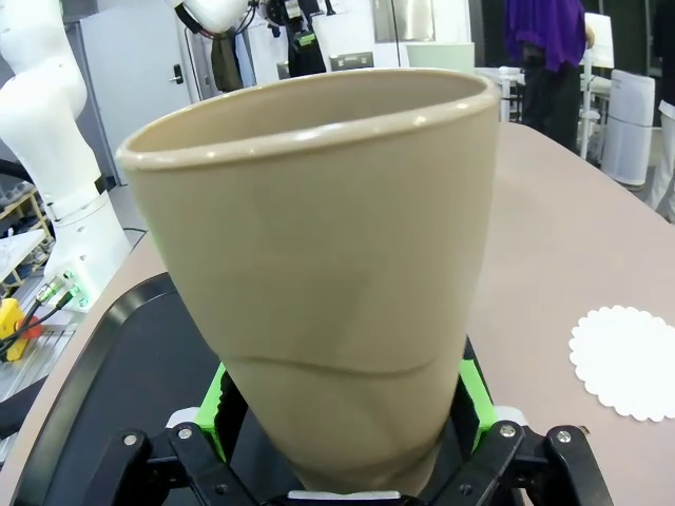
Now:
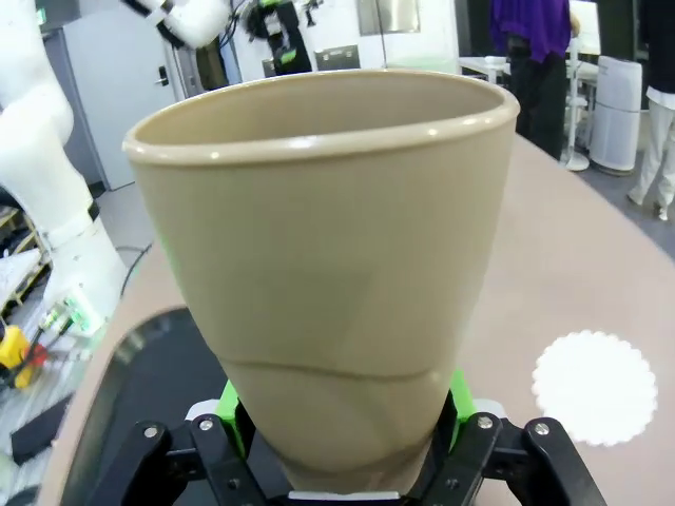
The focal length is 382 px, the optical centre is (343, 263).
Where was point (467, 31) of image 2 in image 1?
[482, 41]
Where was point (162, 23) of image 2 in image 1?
[181, 6]
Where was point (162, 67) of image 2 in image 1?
[177, 66]
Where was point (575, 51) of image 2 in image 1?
[589, 63]
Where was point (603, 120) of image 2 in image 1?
[615, 134]
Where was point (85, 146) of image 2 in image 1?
[98, 137]
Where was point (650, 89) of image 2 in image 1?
[663, 103]
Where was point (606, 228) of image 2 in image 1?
[630, 213]
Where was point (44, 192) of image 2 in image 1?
[52, 159]
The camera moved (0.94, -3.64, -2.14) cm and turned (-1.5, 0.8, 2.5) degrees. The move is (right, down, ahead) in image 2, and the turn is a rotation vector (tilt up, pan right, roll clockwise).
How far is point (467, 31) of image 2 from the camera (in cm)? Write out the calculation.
Same point in image 1: (482, 41)
Lens distortion: too large to triangulate
Depth ≈ 344.0 cm
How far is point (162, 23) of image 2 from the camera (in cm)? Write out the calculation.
Same point in image 1: (181, 6)
Lens distortion: too large to triangulate
Depth ≈ 55.9 cm
